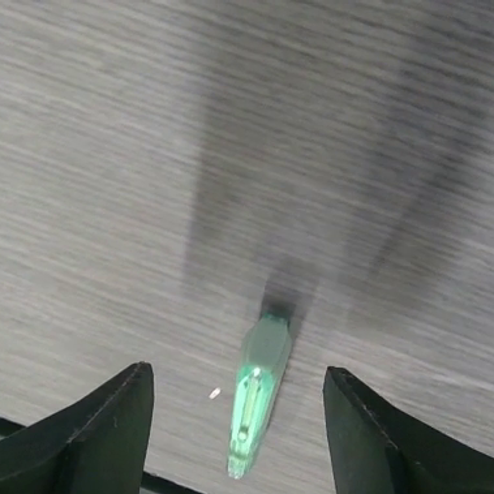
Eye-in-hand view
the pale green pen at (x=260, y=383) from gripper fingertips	0.008 meters
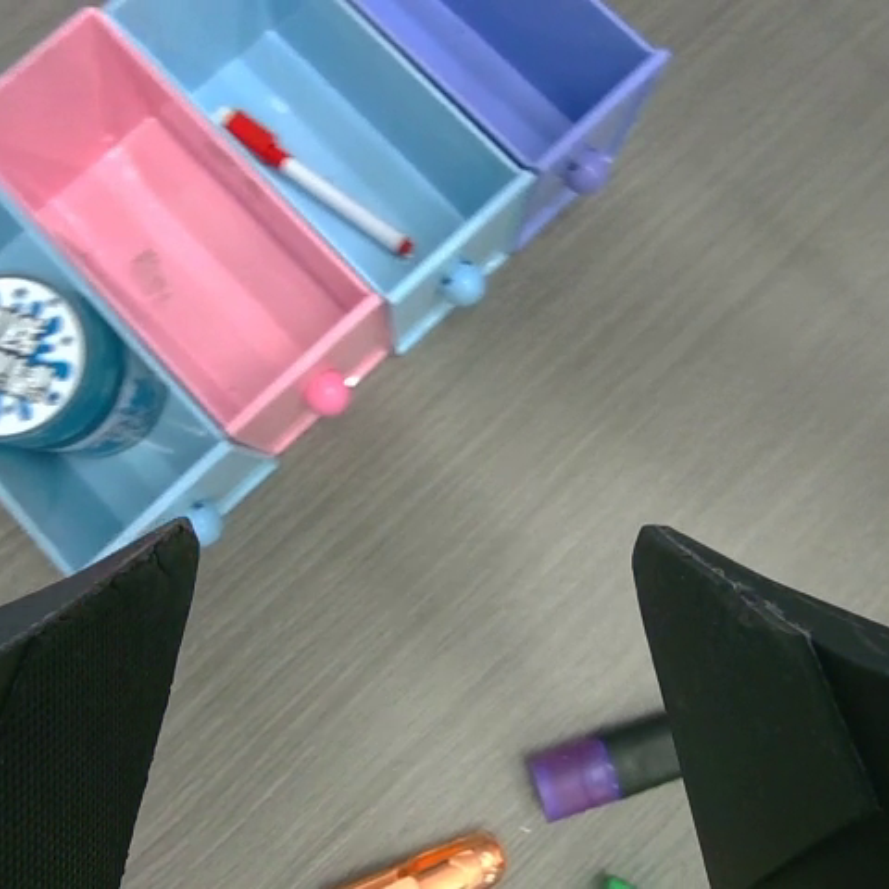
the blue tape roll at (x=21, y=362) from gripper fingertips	0.190 meters
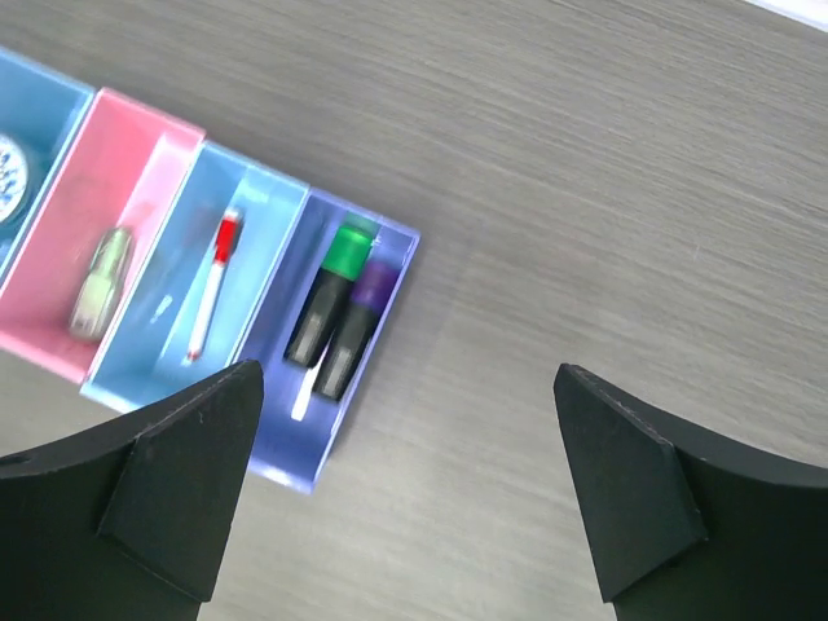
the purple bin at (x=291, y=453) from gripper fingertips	0.233 meters
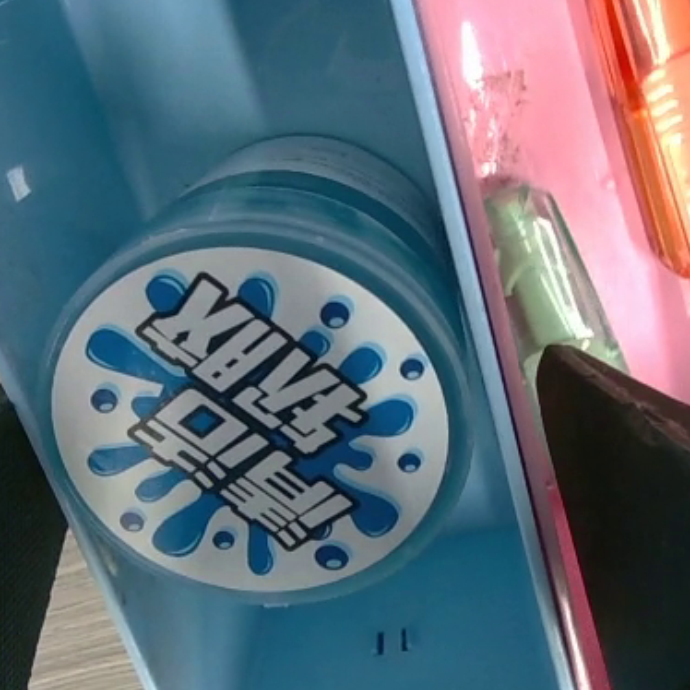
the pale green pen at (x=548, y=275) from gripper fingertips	0.049 meters
